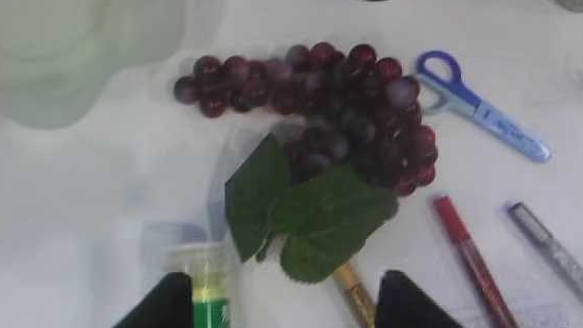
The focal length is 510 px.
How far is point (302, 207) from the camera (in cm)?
25.9
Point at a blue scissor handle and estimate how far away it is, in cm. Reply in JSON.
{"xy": [456, 86], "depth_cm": 38.2}
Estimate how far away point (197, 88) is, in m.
0.321
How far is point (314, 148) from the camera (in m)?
0.312
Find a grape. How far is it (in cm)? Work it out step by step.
Location: (185, 90)
Opposite edges: (186, 77), (186, 103)
Apparent size = 103 - 77 = 26 px
True size ≈ 1.7 cm
Distance from the camera = focal length · true size / apparent size = 510 · 1.7 / 26 = 33.3 cm
